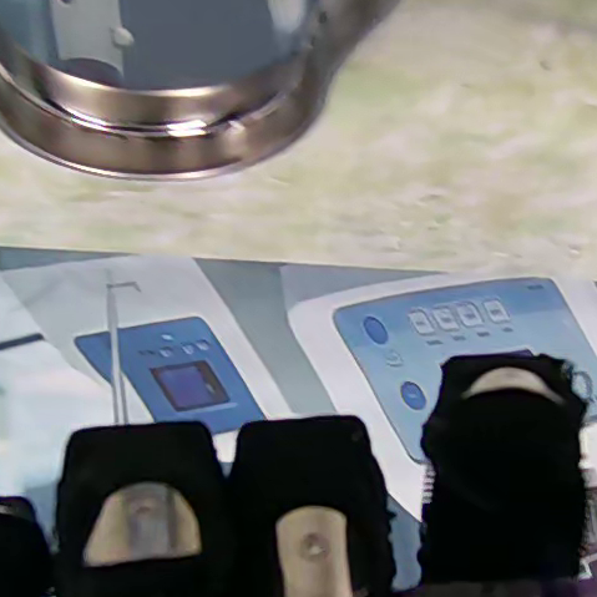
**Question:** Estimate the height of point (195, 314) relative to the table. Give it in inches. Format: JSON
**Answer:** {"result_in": 1.2}

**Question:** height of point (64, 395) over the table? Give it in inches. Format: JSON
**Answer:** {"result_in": 3.5}

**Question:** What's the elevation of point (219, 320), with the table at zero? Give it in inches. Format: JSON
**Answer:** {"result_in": 1.4}

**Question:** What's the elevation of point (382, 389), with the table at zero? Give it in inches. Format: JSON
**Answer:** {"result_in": 3.9}

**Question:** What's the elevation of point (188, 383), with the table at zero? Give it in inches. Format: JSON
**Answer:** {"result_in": 3.4}

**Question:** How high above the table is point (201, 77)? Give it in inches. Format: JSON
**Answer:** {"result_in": 0.0}

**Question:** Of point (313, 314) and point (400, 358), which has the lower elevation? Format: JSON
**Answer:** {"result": "point (313, 314)"}

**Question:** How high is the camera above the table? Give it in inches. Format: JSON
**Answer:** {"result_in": 5.9}

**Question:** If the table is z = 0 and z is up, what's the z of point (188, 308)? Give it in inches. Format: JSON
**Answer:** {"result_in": 1.0}

